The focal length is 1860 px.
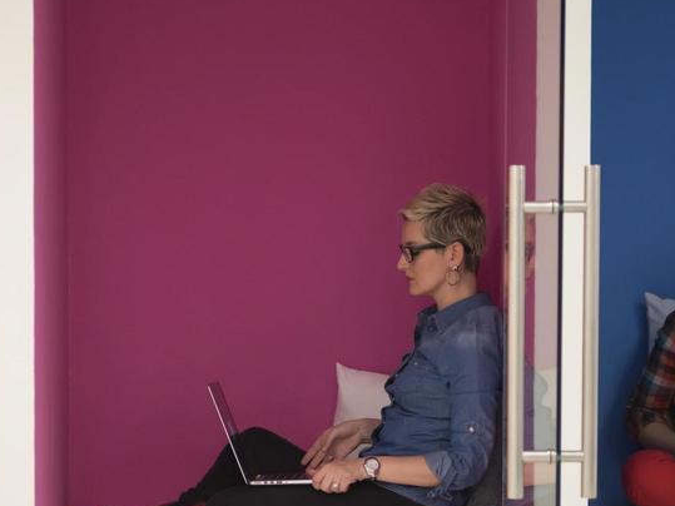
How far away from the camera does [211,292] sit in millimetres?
4965

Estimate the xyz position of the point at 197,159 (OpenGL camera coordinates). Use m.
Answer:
(-0.37, 0.25, -4.95)

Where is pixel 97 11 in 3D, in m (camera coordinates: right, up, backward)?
(-0.63, 0.63, -4.91)

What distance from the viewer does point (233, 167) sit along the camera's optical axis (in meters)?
4.96

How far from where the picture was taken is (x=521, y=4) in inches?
149

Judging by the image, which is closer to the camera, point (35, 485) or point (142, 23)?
point (35, 485)

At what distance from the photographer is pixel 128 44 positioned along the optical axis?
16.2ft

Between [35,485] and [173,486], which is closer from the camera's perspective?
[35,485]

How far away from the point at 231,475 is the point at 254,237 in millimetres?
696

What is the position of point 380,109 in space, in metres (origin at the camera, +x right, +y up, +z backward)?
(0.11, 0.38, -4.98)

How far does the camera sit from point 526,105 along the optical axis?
362 cm

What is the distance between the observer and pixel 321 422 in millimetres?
5004

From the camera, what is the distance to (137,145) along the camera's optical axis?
4.93 m

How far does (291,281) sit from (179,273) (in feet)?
0.98

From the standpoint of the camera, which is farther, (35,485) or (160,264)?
(160,264)

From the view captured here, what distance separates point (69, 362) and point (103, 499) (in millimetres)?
378

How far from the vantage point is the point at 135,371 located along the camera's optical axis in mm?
4950

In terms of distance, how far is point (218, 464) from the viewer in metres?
4.62

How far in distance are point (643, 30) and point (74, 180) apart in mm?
1548

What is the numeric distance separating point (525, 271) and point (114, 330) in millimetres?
1887

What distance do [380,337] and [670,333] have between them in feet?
2.52
